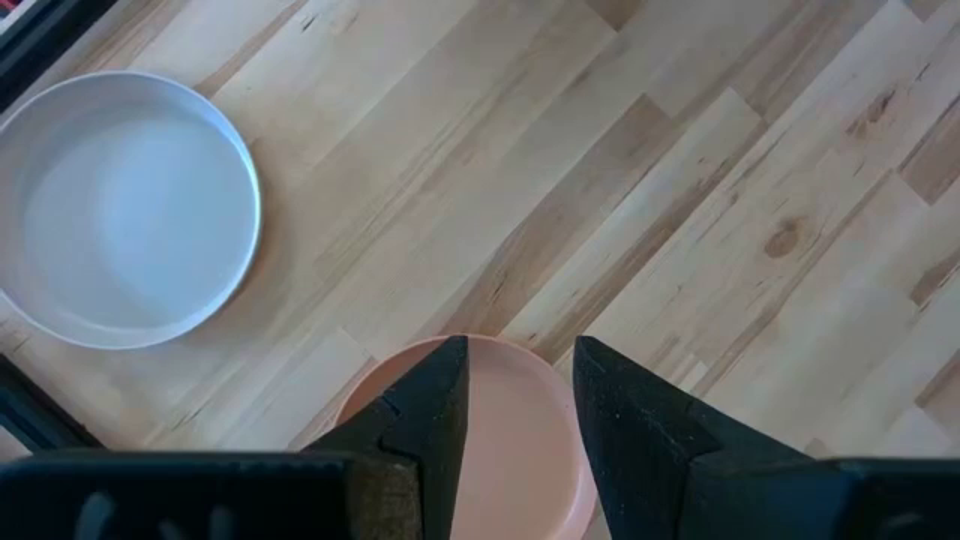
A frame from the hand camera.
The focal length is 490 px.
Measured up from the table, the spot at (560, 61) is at 0.0 cm.
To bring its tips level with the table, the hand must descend 24.2 cm.
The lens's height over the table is 35.1 cm.
